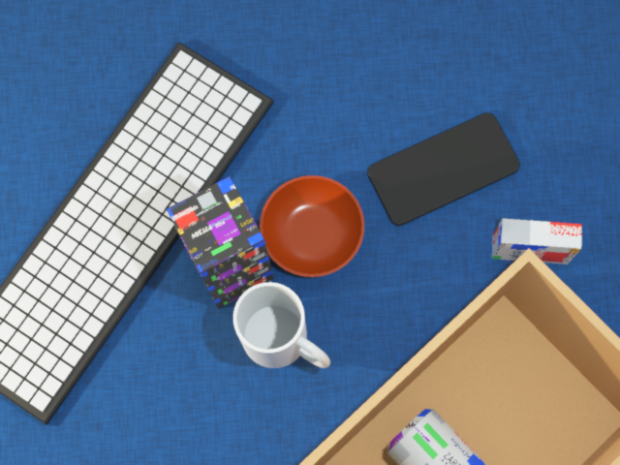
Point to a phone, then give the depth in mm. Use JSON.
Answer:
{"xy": [443, 169], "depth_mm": 1294}

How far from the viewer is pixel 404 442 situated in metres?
1.165

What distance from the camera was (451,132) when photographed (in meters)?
1.304

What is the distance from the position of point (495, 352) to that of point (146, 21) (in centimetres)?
54.9

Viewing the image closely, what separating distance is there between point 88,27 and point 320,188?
0.337 metres

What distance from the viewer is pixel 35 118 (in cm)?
132.6

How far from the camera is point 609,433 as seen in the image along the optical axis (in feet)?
4.017

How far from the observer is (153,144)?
129.8 centimetres

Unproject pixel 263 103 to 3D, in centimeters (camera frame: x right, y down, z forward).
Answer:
(-5.3, -14.6, 131.1)

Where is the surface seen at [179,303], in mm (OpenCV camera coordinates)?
(-142, 78, 1270)

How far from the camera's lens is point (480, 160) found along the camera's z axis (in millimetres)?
1296

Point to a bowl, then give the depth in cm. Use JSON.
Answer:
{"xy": [312, 226], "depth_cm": 128.5}

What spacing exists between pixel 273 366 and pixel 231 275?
13.3 cm

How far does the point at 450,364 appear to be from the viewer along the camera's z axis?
1245 mm

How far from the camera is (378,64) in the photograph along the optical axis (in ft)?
4.379

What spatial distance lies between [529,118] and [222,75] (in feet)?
1.152

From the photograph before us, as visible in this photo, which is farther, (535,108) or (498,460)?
(535,108)

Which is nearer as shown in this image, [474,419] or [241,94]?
[474,419]
